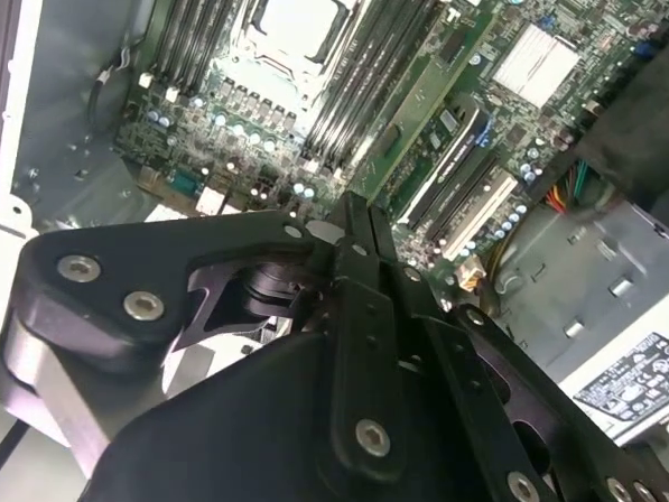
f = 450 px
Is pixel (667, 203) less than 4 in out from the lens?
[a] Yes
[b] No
b

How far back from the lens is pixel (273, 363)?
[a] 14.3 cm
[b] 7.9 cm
b

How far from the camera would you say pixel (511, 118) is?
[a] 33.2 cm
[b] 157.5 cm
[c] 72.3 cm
a

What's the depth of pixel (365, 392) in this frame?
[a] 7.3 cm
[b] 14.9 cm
a

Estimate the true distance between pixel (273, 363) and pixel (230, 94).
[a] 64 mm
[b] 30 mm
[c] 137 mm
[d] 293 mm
d

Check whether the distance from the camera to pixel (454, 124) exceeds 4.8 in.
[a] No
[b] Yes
b

